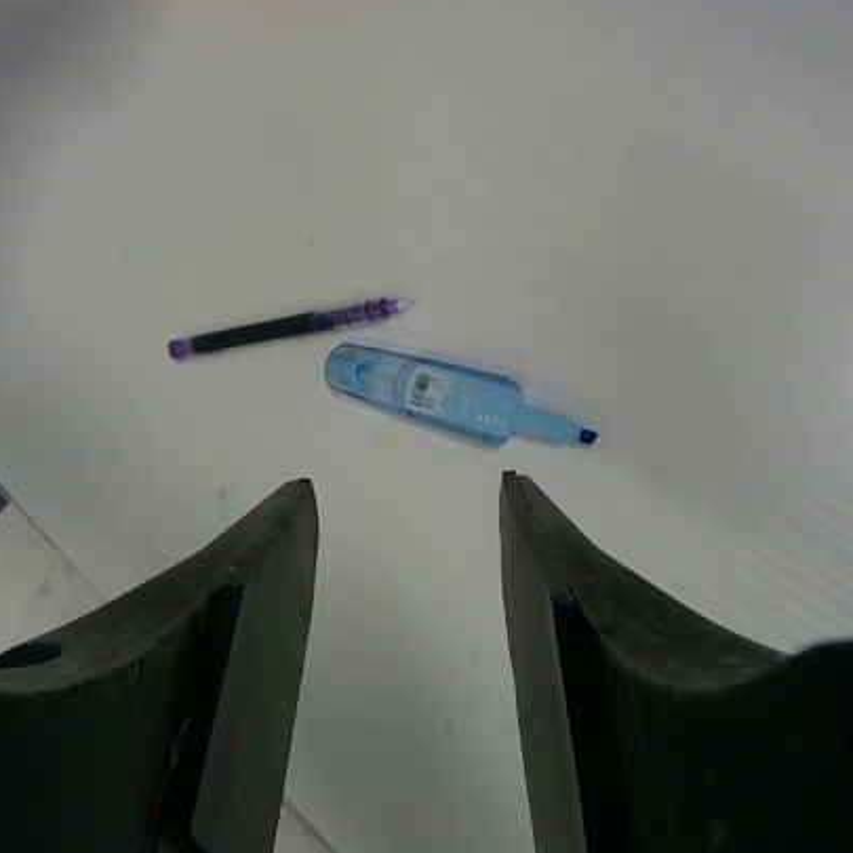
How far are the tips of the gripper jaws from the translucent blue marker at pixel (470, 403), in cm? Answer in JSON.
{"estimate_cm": 16.9}

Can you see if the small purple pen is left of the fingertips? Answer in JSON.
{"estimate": true}

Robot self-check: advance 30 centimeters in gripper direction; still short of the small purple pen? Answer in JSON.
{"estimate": false}

